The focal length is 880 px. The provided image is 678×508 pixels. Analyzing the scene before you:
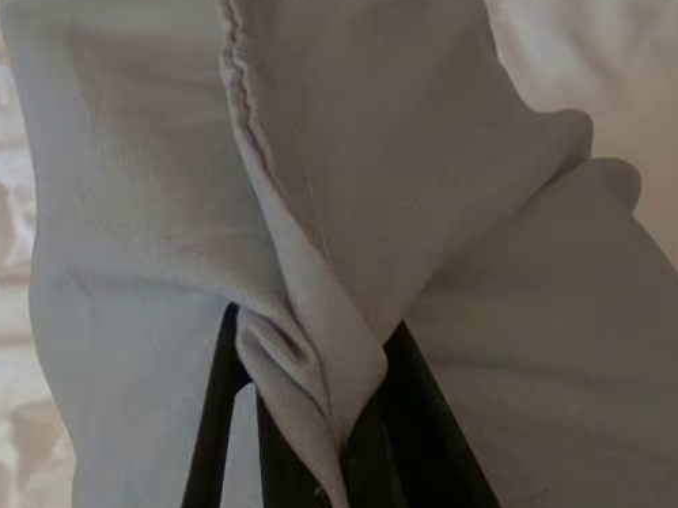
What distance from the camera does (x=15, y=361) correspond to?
2.044 feet

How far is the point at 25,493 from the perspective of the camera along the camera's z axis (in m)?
0.563

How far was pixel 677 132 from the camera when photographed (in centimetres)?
56.6

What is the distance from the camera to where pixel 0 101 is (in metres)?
0.791

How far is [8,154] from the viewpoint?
0.751 metres
